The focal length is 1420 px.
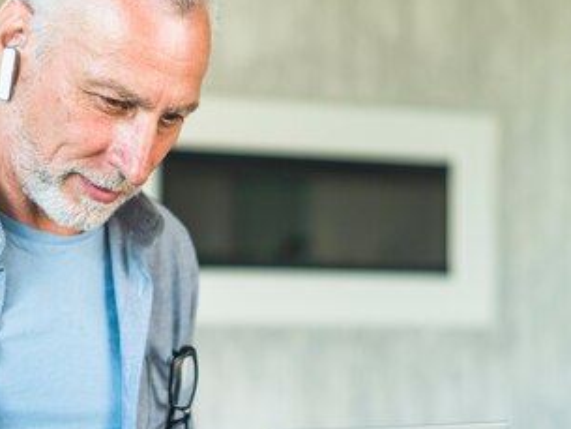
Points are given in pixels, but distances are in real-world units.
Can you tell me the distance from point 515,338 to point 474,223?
469mm

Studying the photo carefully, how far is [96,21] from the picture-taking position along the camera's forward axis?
1329mm

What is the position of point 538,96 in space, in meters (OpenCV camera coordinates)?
(0.95, -0.44, 5.42)

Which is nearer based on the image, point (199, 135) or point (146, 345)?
point (146, 345)

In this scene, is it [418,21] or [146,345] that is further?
[418,21]

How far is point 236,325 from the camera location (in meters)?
4.89

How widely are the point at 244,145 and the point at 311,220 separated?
374mm

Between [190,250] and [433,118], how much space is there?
3.55 meters

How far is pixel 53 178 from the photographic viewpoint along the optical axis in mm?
1396

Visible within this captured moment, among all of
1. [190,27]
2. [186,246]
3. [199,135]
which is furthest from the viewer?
[199,135]

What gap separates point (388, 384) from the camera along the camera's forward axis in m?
5.12

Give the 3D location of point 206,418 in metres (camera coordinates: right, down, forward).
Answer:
(-0.27, 0.70, 4.83)

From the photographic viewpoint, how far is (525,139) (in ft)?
17.7

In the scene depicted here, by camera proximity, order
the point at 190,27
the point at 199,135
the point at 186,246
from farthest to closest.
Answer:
the point at 199,135, the point at 186,246, the point at 190,27

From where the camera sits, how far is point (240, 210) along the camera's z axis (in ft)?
16.0

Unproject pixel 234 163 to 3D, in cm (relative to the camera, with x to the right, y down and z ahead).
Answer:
(-17, -17, 487)

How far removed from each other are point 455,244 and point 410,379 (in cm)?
52

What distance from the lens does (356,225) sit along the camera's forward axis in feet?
16.7

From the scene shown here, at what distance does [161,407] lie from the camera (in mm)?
1571

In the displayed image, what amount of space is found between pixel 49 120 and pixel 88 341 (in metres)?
0.24

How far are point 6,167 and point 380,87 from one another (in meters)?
3.75

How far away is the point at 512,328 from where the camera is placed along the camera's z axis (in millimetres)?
5325

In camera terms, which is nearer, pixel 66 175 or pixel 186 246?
pixel 66 175
